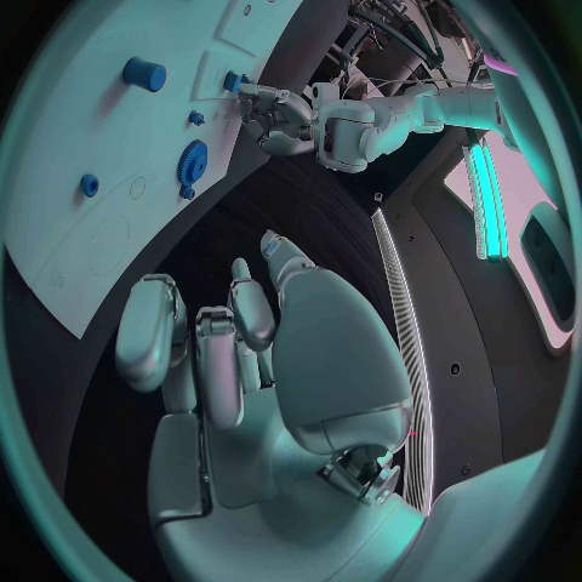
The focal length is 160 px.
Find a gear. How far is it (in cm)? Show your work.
Location: (193, 158)
Endpoints: (189, 184), (194, 140)
Span in pixels = sqrt((194 - 189)**2 + (184 - 140)**2) = 44 px
Physical span ~ 5.3 cm
Depth = focal length * physical span / span in pixels = 160 * 5.3 / 44 = 19.3 cm
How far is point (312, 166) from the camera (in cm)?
208.6
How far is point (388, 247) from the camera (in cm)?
208.7
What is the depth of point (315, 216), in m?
1.43
